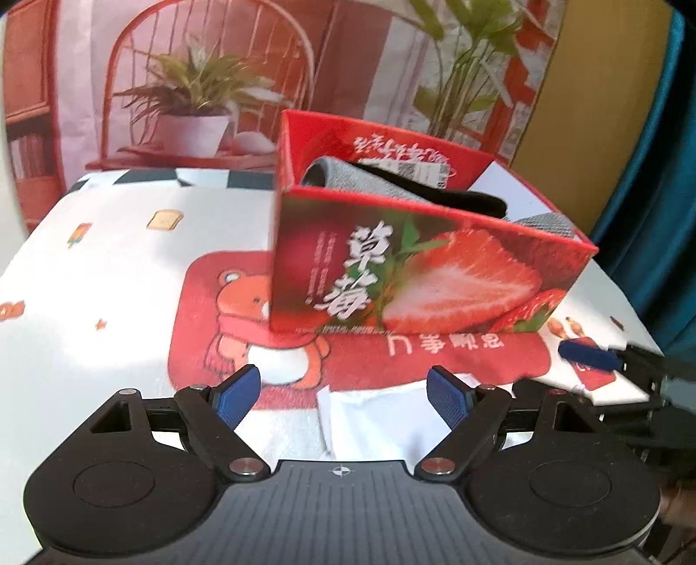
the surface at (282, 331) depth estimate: 0.264 m
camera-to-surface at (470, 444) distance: 0.067 m
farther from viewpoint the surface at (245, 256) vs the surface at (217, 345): the surface at (245, 256)
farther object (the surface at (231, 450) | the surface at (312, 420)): the surface at (312, 420)
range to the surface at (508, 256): 0.238 m
